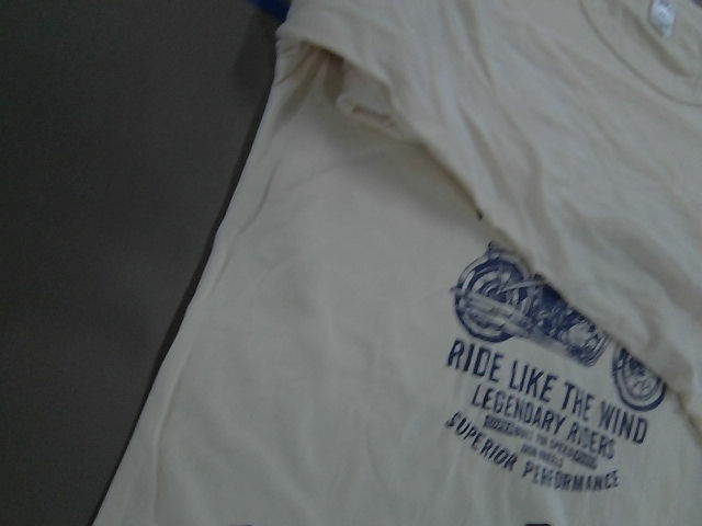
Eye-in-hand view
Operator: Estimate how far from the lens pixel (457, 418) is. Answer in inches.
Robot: Looks like 11.0 inches.
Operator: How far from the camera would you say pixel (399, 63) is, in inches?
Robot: About 9.9 inches.
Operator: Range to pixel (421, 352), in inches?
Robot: That's 10.8 inches.
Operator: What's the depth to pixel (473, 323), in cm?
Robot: Estimated at 28.4 centimeters.
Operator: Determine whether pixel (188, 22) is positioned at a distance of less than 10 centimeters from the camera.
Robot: no
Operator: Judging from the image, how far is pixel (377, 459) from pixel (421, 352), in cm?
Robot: Estimated: 5.9 centimeters.
